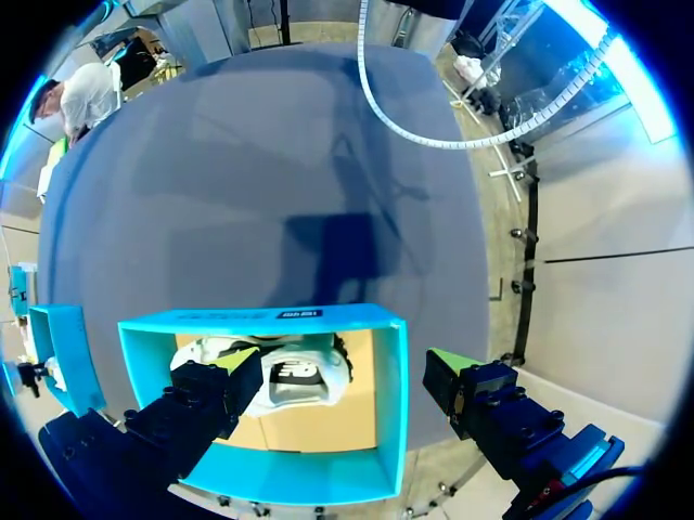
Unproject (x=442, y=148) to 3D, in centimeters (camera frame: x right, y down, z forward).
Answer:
(19.6, -23.3, 38.8)

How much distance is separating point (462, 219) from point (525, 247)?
1.361 metres

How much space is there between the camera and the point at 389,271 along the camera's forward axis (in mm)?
364

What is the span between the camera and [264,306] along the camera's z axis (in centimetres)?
34.3

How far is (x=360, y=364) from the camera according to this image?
34.8 cm

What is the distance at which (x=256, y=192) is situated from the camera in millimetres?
352

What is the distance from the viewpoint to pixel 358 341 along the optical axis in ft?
1.149

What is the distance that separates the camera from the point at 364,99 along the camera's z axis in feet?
1.246

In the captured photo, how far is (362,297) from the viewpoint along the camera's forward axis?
0.358 m

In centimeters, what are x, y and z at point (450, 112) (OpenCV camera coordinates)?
(24.0, -35.0, 39.8)

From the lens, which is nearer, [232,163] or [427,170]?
[232,163]

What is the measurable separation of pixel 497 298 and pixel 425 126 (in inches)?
49.20

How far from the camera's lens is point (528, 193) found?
1292 mm

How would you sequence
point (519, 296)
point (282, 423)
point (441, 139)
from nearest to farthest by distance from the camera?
1. point (282, 423)
2. point (441, 139)
3. point (519, 296)

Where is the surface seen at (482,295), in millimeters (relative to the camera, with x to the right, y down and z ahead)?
(259, 57, 378)

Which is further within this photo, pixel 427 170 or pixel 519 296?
pixel 519 296

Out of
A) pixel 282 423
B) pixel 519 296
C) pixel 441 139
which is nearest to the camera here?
pixel 282 423

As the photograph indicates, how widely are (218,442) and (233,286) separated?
0.338m

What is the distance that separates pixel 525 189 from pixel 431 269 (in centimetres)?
165.3

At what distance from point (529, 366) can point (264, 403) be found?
1565 millimetres

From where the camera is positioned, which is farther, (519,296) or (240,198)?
(519,296)

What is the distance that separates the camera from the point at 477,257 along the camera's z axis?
1.251 ft

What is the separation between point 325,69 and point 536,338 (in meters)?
1.676
